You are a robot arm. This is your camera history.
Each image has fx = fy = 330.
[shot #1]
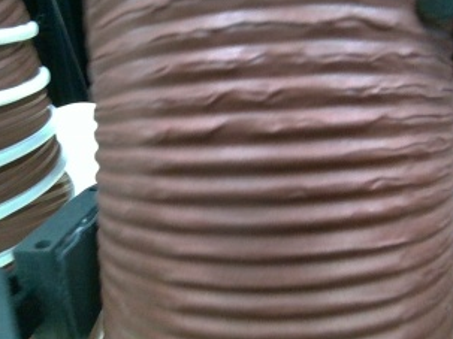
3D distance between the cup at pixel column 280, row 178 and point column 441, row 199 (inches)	1.3
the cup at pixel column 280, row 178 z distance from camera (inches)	1.9
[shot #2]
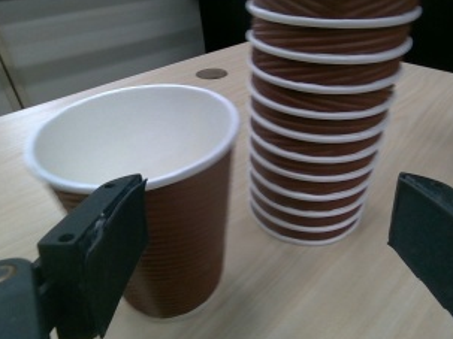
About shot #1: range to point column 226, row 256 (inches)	2.0
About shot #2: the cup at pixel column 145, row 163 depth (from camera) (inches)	7.3
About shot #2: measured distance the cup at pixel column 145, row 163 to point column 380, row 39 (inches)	5.3
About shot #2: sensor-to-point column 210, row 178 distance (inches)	5.0
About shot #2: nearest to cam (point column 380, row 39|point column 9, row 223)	point column 380, row 39
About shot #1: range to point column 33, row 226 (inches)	4.1
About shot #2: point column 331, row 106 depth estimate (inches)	6.4
